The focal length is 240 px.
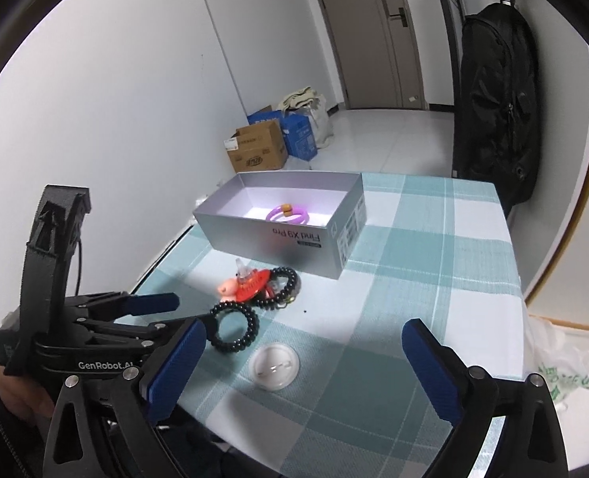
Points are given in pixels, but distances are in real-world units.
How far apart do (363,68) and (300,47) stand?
0.706m

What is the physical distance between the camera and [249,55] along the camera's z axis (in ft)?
3.944

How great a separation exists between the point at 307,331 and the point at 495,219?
0.249 m

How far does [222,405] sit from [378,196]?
30.0 centimetres

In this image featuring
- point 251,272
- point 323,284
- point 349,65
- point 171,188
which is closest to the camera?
point 323,284

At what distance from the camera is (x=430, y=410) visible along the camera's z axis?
0.113 meters

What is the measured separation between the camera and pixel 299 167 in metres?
1.246

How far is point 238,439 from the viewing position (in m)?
0.132

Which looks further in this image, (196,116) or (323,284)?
(196,116)

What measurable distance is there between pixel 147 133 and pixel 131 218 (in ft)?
1.218

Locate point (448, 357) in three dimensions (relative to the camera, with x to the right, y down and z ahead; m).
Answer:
(0.055, 0.042, 0.067)

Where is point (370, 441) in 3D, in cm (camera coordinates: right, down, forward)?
(4.8, 13.0, 11.2)

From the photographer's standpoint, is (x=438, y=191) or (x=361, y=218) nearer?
(x=361, y=218)

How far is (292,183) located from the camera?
303 mm

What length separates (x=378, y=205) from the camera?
29.7cm

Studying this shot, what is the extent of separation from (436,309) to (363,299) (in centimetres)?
6.5

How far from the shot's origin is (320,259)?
0.713 ft

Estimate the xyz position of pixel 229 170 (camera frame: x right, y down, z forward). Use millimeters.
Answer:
(-361, -380, 1288)

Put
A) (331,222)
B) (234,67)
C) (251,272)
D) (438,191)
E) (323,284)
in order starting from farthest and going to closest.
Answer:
(234,67) → (438,191) → (251,272) → (323,284) → (331,222)

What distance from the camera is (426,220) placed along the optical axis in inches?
9.89

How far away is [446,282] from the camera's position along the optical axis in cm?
18.5

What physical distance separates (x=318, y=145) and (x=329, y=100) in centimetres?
100.9
